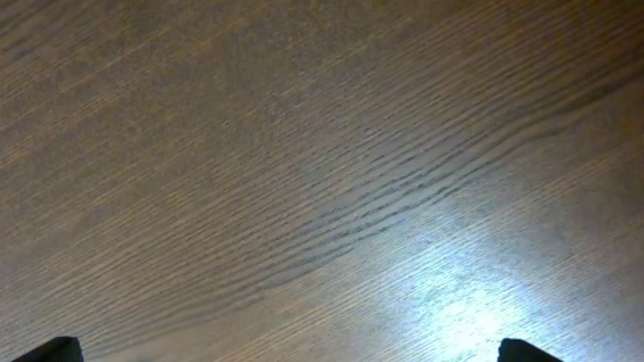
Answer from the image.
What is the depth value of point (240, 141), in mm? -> ~219 millimeters
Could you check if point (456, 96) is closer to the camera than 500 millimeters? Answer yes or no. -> yes
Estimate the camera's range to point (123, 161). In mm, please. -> ~211 millimeters
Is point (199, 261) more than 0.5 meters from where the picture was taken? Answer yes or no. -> no
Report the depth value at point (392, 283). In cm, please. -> ~25.6 centimeters
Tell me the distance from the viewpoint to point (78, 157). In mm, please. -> ~207 millimeters
